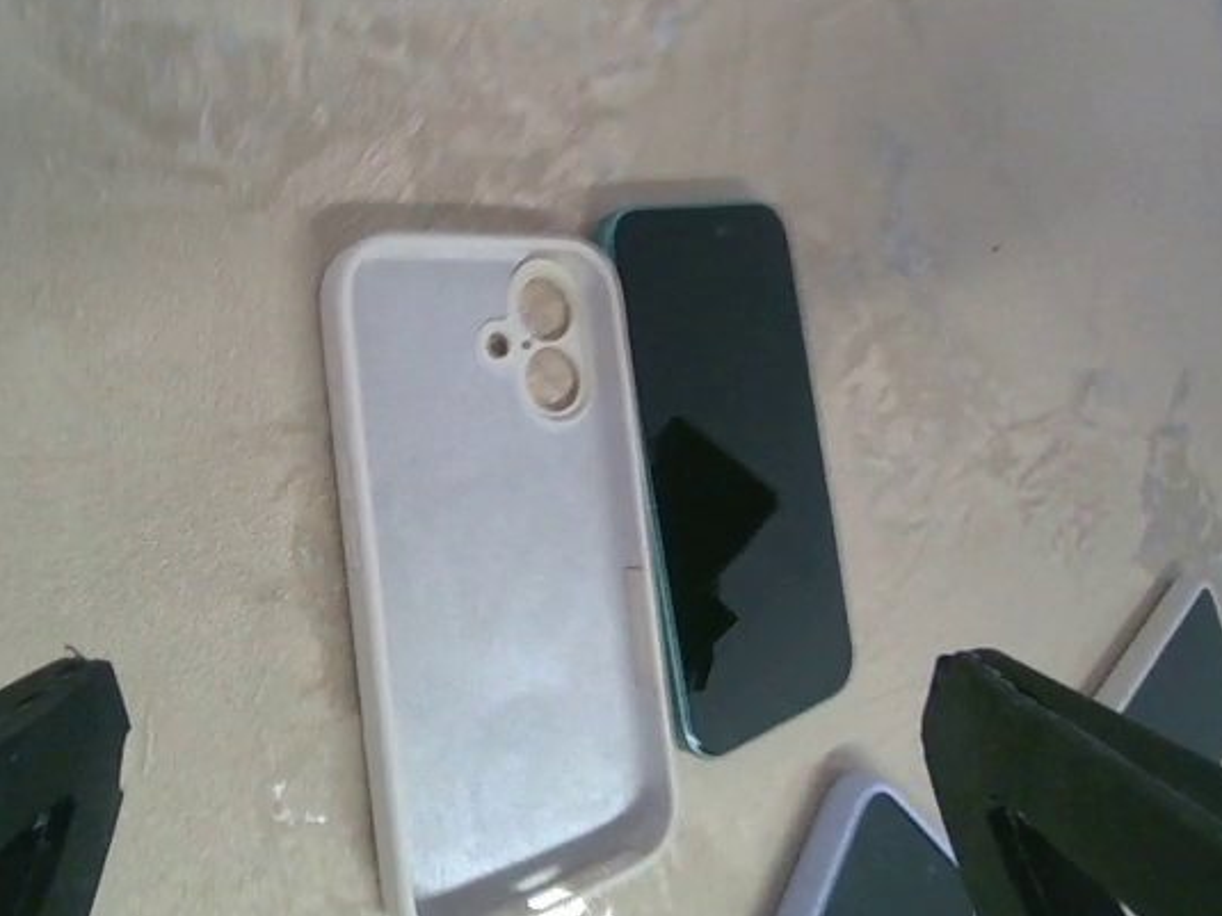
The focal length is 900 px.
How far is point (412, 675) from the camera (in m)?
0.20
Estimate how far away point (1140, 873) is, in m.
0.06
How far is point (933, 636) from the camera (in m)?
0.30
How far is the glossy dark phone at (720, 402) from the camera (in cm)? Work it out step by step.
Physical span: about 14.6 cm
Edge pixels: (689, 205), (773, 724)
Span in the image = sqrt((773 - 689)^2 + (724 - 205)^2) = 526 px
Depth = focal length * physical span / span in the image = 900 * 14.6 / 526 = 25.0 cm
